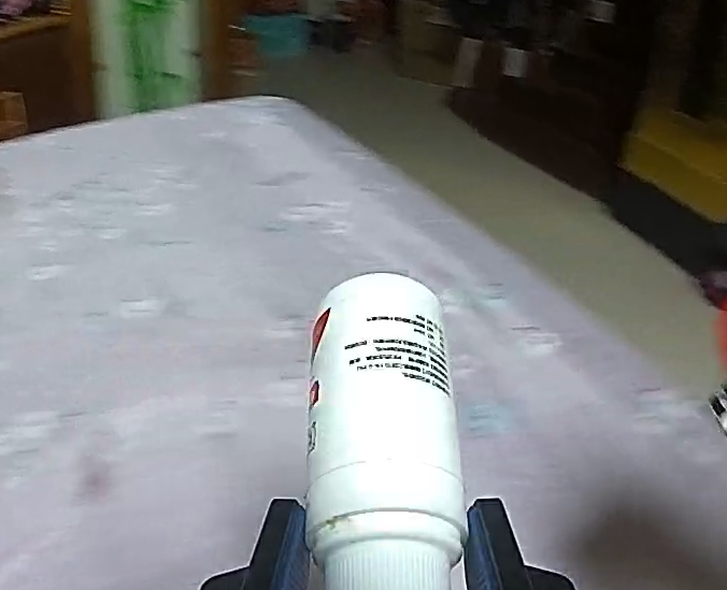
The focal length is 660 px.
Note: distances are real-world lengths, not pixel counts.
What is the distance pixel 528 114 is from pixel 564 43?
647mm

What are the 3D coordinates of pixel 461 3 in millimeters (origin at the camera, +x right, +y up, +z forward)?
(493, 1514, 3168)

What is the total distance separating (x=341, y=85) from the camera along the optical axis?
362.7 centimetres

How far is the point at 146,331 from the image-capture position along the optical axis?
1.228 feet

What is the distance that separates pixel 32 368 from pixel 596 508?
30.5 centimetres

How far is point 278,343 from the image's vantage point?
36.5 cm

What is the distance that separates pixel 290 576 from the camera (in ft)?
0.321

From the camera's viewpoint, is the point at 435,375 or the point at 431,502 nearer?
the point at 431,502

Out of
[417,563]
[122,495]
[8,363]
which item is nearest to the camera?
[417,563]

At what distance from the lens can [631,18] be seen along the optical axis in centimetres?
289.0

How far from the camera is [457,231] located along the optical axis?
18.85 inches

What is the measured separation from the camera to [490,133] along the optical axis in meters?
3.003

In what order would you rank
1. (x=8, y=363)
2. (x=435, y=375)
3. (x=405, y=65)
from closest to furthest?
(x=435, y=375), (x=8, y=363), (x=405, y=65)

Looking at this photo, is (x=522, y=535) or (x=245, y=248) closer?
(x=522, y=535)

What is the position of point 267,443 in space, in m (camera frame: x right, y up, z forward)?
(-0.045, -0.068, 0.299)

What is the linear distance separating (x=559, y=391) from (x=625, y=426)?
0.131 ft

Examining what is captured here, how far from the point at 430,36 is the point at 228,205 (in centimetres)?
336.1

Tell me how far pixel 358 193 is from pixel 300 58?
392.8cm

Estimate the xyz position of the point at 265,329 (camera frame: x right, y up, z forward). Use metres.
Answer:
(-0.056, -0.019, 0.376)

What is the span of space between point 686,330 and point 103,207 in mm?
1662

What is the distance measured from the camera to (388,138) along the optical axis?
291.4cm

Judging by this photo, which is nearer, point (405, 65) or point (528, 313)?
point (528, 313)

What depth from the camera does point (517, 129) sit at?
2.871 metres
